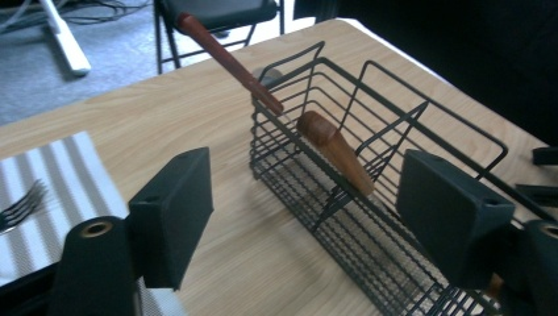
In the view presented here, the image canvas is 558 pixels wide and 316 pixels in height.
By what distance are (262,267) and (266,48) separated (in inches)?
14.29

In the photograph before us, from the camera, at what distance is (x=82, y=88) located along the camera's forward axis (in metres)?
1.263

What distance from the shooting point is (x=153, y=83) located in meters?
0.399

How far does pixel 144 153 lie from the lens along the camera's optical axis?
0.324 metres

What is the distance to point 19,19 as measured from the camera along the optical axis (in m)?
1.480

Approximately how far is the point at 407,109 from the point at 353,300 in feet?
0.935

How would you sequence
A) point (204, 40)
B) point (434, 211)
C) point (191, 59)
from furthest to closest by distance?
1. point (191, 59)
2. point (204, 40)
3. point (434, 211)

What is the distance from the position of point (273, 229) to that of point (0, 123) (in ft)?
4.520

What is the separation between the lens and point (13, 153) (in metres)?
0.307

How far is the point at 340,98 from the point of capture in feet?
1.381

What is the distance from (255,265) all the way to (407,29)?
54.21 inches

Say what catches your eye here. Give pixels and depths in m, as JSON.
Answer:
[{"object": "short thick wooden handle", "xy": [336, 153], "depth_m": 0.114}, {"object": "longer thin handle", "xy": [227, 58], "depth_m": 0.182}, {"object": "fork", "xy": [20, 208], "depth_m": 0.268}]

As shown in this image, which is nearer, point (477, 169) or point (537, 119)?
point (477, 169)

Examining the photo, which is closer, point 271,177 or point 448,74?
point 271,177

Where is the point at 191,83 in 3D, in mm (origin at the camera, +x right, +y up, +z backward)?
(-125, 107, -407)

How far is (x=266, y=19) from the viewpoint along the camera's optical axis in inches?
38.45

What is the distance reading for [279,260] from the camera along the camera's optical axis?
0.265 m

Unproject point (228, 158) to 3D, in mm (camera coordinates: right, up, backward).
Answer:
(-59, 0, -332)
